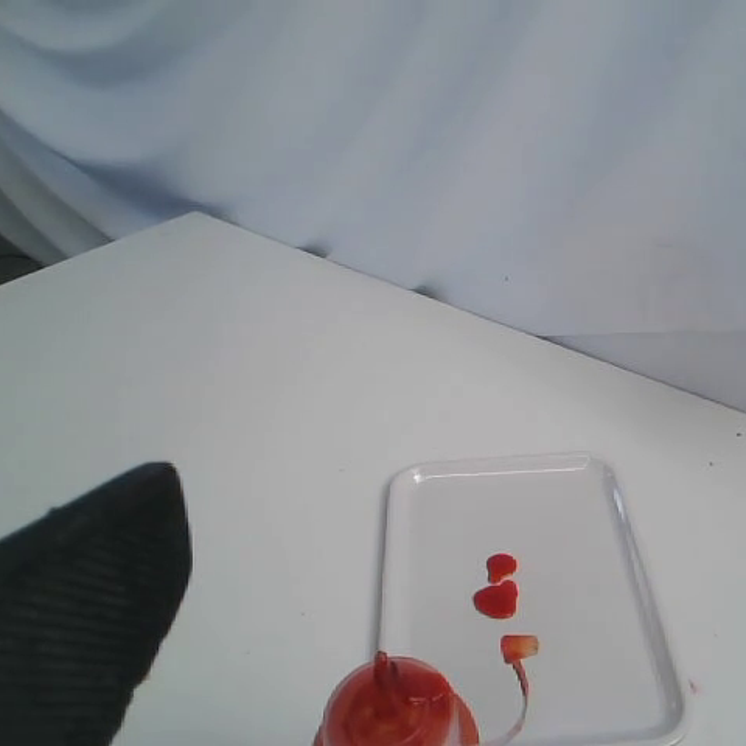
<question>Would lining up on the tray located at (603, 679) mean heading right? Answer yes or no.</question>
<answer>Yes</answer>
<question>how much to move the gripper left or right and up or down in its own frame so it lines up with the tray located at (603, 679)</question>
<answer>7.8 cm to the right / 30.8 cm down</answer>
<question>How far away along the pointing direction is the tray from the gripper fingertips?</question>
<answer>Approximately 29.2 cm</answer>
